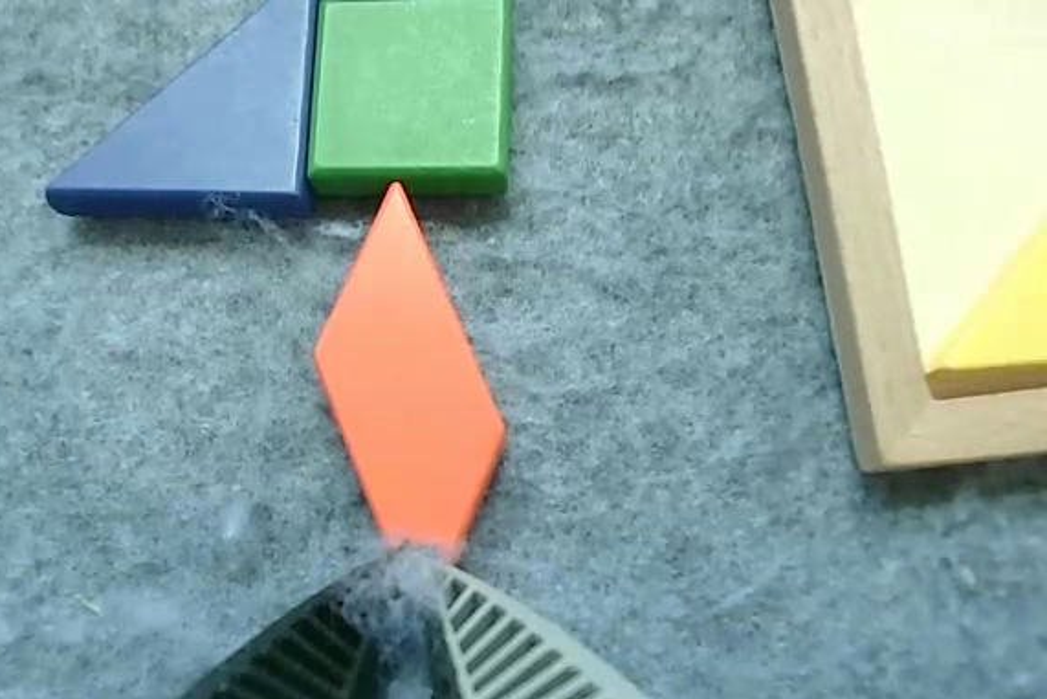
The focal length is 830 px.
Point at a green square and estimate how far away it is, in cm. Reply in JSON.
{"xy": [413, 92], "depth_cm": 14.2}
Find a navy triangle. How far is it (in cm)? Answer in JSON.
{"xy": [220, 140], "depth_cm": 14.4}
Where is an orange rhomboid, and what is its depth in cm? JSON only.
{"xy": [409, 395], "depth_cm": 13.3}
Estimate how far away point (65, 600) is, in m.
0.140
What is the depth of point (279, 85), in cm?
14.5
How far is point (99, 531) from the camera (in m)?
0.141
